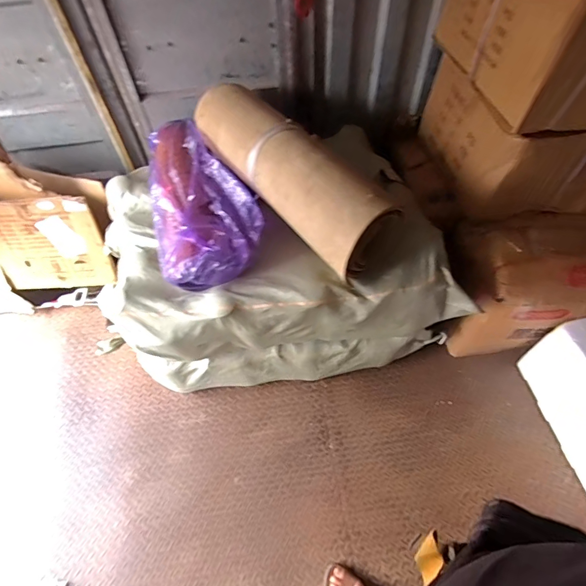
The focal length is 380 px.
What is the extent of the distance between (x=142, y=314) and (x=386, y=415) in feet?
3.171

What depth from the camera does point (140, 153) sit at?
147.9 cm

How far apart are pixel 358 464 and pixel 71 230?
135.7 cm

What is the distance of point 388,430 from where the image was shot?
4.693ft

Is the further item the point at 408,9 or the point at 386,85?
the point at 386,85

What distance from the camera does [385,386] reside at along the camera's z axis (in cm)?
152.5

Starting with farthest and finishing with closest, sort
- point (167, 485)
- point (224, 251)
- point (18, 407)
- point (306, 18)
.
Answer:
point (18, 407) → point (167, 485) → point (306, 18) → point (224, 251)

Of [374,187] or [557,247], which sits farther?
[557,247]

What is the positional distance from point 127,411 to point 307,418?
70.7cm

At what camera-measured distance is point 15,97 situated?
1264 mm

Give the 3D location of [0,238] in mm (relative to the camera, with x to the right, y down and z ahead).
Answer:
(-1065, -200, 1378)

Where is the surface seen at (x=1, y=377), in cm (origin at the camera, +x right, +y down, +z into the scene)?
(-128.5, 37.0, 166.1)

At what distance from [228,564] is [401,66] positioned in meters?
1.797

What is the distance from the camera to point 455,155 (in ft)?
4.159

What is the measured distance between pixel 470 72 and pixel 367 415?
1.191 m

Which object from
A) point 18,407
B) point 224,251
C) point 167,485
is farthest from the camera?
point 18,407

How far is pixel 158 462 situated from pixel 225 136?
1164mm

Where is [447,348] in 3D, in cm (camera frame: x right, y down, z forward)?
(62.6, 22.8, 155.3)

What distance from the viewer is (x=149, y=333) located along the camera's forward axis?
3.623 feet

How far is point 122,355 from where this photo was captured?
5.310 feet

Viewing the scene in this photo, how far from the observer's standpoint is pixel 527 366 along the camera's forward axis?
1.445 metres

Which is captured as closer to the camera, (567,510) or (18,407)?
(567,510)

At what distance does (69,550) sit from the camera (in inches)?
48.39
